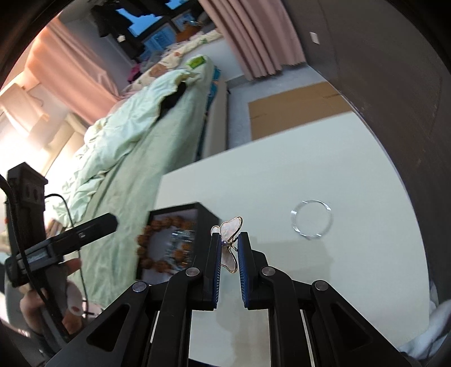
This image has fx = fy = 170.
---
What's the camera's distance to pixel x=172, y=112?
About 66.5 cm.
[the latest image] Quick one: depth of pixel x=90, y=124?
About 168.5 cm.
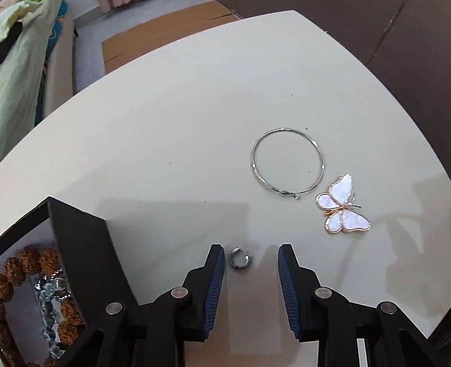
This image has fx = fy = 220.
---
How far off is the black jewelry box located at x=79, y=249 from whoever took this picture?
About 8.9 cm.
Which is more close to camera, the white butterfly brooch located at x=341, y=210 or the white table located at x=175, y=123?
The white butterfly brooch.
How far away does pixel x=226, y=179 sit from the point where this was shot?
About 14.4 cm.
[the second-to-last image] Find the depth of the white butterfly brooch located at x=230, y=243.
About 12.3 cm.
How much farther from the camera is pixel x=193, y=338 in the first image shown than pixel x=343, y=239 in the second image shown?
5.1 cm.
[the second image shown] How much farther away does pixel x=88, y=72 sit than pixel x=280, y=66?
About 63.8 cm.
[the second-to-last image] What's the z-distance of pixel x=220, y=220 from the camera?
About 26.3 cm.
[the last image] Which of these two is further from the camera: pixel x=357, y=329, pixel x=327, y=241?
Pixel x=327, y=241.
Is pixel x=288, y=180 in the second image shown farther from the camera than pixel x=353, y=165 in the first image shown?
No.
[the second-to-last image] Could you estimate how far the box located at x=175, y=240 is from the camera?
About 24.3 cm.
